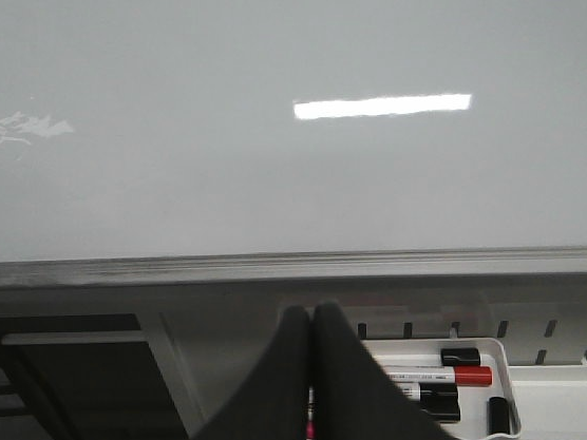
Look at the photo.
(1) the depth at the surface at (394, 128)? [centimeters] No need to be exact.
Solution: 33 centimeters
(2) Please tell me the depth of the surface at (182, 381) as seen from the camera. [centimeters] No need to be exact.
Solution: 50 centimeters
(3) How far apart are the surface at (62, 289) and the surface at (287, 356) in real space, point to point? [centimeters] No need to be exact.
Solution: 33 centimeters
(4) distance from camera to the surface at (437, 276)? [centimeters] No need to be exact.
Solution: 34 centimeters
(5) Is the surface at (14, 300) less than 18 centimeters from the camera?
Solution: no
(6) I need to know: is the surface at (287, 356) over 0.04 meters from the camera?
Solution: yes
